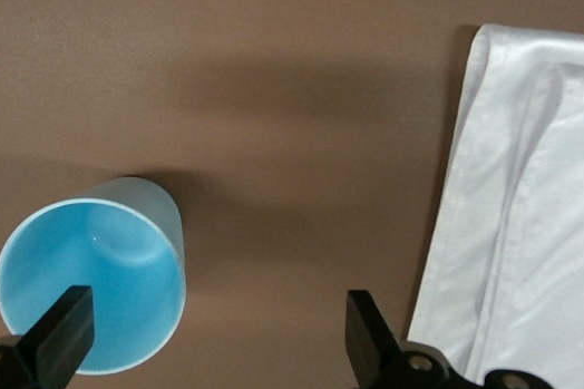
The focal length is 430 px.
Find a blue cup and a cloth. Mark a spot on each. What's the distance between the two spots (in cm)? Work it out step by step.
Blue cup: pixel (112, 239), depth ≈ 25.5 cm
Cloth: pixel (509, 294), depth ≈ 27.3 cm
Offset in the image plane ≈ 25.0 cm
Depth offset = 27.3 - 25.5 = 1.8 cm
Distance = √(offset in the image plane² + depth offset²) = √(25.0² + 1.8²) = 25.1 cm
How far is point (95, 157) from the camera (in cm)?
24.8
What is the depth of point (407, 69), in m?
0.249
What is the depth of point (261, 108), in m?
0.249
